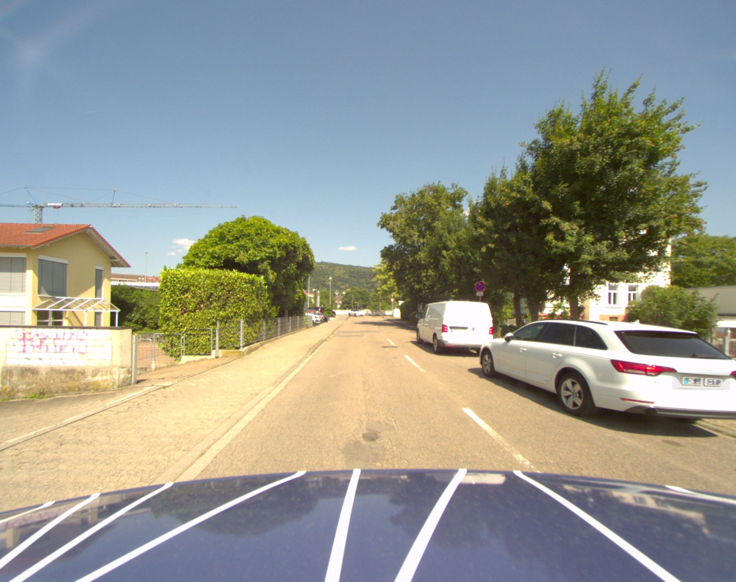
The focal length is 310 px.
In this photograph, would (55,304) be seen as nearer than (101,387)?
No

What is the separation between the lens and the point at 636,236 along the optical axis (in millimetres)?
9965

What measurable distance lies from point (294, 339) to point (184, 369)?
6.80 metres

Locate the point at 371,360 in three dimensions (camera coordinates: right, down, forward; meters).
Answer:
(0.11, 2.66, 11.66)

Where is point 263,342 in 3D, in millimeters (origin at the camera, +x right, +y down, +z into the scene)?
(-4284, 2102, 12455)

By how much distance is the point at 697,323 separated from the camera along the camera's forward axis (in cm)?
2829

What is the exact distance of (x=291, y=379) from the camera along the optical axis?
7.56 meters

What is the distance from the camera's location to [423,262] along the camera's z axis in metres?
27.9

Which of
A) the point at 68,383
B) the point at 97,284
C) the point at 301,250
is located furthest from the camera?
the point at 97,284

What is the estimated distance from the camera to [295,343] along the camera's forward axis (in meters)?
14.2

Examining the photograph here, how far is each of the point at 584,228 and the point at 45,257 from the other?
28260 mm

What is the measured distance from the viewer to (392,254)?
31914 millimetres

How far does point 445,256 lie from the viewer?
23.0m

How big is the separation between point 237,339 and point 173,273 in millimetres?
3215

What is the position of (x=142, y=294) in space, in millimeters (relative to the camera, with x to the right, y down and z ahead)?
(-20676, 374, 27846)

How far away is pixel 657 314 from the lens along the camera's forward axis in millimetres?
30428

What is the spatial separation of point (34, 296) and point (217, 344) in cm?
1715

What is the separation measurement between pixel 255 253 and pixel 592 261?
37.8 ft

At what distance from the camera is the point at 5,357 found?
5.64m

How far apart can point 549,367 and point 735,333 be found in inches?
1608

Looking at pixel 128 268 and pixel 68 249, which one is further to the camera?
pixel 128 268

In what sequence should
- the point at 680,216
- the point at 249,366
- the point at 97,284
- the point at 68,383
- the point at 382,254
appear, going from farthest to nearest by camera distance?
the point at 382,254 > the point at 97,284 > the point at 680,216 > the point at 249,366 > the point at 68,383

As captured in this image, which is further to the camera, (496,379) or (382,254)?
(382,254)
